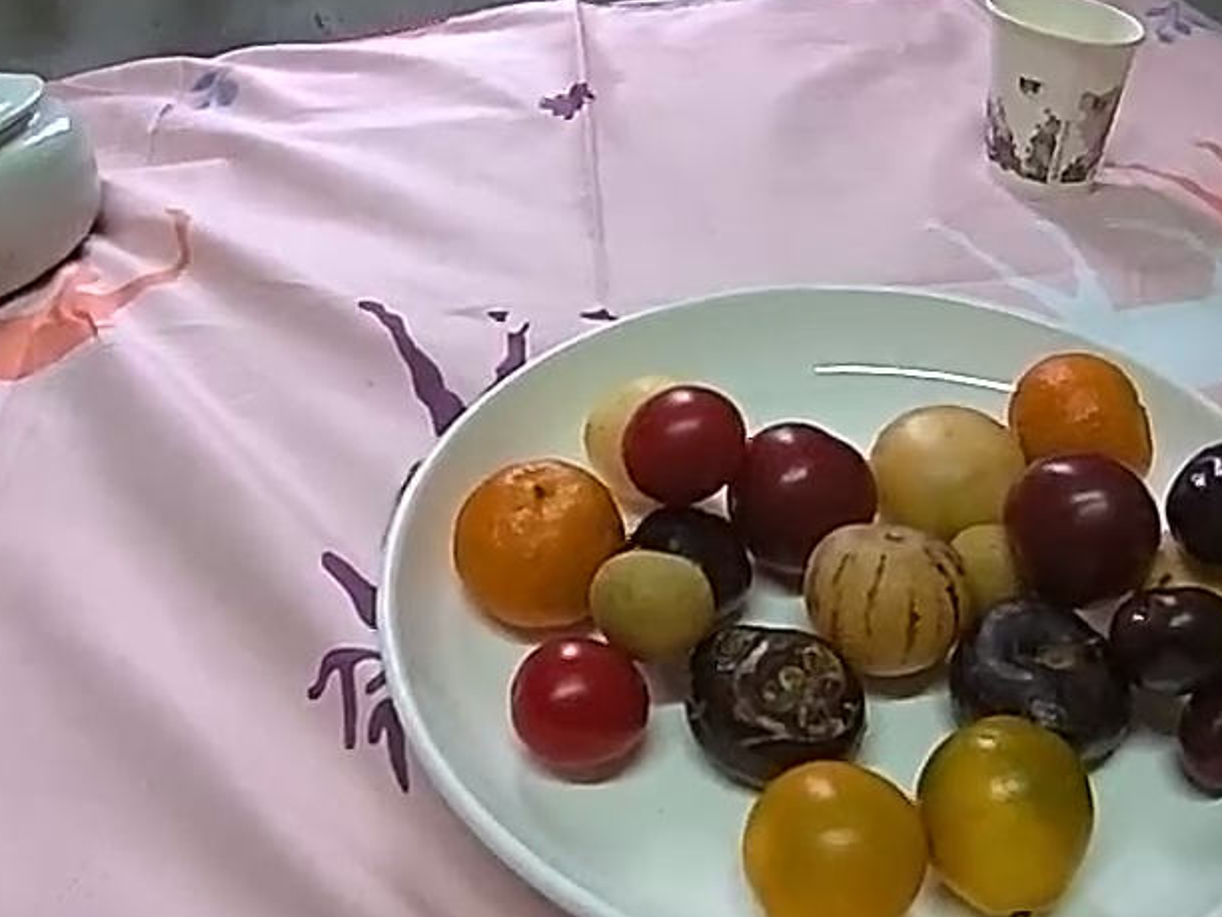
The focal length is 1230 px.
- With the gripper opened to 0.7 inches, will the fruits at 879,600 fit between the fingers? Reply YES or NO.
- NO
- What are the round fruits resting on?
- The round fruits are resting on a large pale plate.
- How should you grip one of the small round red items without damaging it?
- Gently, with light, even pressure.
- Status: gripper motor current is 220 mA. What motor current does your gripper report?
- 220 mA
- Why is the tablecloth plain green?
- It isn't; it's pink with patterns.
